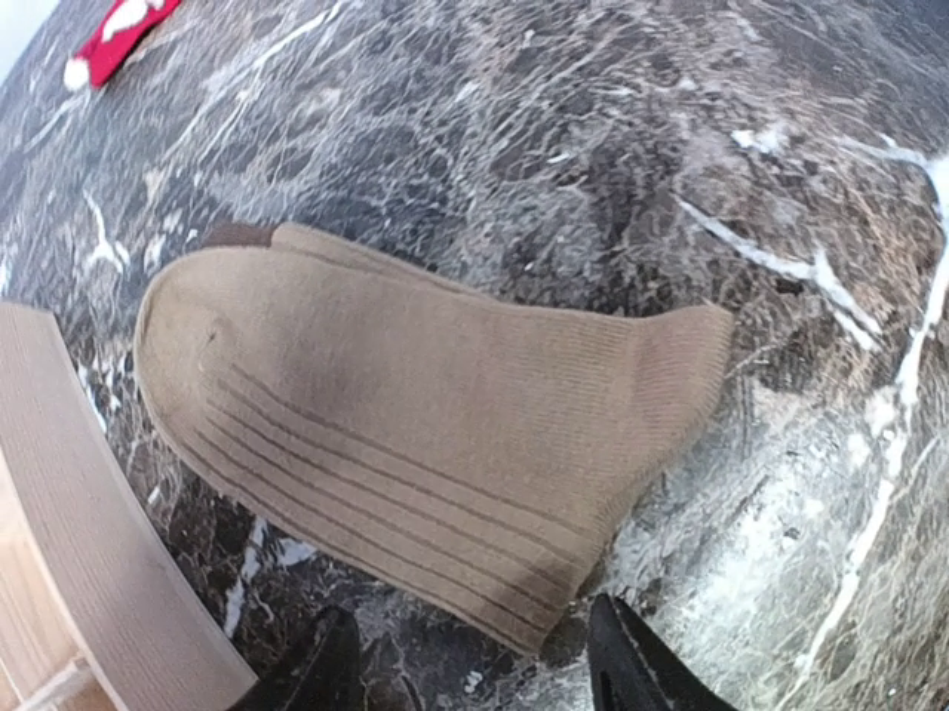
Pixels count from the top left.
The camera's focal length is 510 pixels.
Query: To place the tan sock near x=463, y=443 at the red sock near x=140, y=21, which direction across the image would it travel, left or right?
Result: Left
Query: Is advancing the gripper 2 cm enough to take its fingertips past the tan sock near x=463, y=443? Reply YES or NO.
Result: NO
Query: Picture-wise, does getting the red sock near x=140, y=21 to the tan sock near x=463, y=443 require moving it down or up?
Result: Down
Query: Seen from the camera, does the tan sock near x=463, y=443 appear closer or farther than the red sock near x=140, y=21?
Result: Closer
